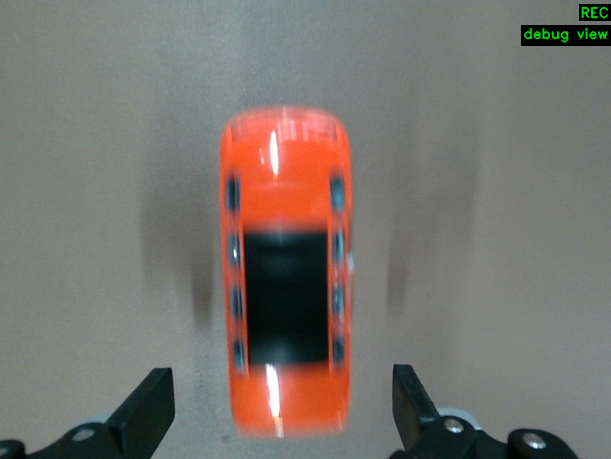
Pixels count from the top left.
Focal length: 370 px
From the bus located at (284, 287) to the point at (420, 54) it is 12.1 cm.
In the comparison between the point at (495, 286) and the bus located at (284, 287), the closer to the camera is the bus located at (284, 287).
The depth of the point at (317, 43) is 16.2 cm.
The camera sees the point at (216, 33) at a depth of 15.9 cm.
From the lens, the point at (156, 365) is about 17.5 cm away.
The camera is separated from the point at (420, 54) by 16.6 cm.
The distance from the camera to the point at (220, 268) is 17.2 cm.
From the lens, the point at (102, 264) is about 16.7 cm away.
